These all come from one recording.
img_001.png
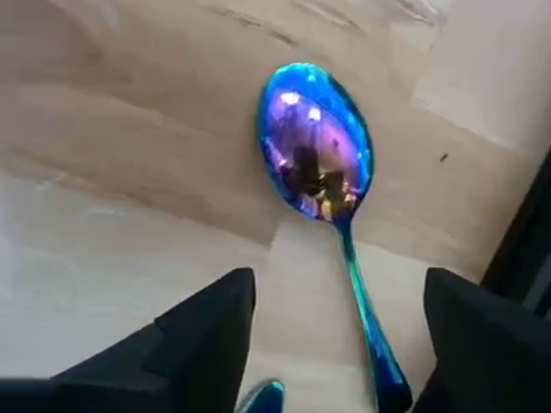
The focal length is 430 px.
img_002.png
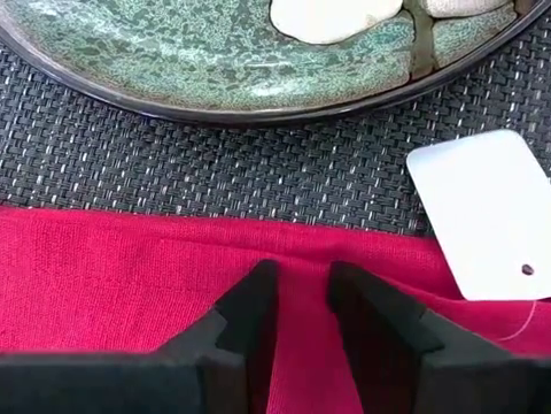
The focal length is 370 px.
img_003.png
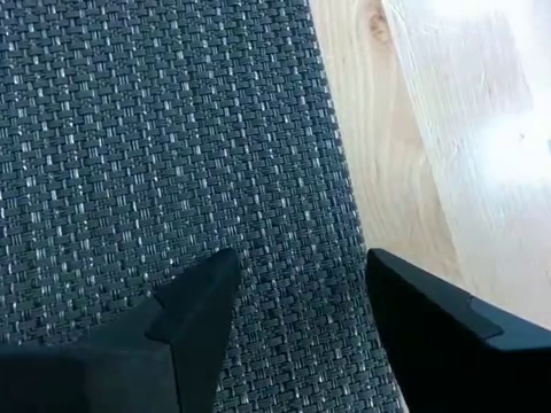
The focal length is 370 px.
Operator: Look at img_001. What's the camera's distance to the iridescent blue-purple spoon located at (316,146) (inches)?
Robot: 4.8
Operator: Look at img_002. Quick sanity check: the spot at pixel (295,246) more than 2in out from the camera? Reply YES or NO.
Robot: YES
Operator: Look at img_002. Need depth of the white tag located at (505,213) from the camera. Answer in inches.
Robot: 4.1
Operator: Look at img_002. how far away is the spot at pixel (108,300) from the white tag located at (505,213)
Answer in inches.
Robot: 4.5
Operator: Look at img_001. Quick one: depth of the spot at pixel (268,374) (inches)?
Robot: 5.7
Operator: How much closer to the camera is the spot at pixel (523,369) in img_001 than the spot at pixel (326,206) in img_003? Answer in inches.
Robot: 2.3
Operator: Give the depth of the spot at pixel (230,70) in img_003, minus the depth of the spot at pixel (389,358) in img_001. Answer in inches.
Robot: -1.0
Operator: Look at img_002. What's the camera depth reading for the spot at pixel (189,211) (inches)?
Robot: 4.4
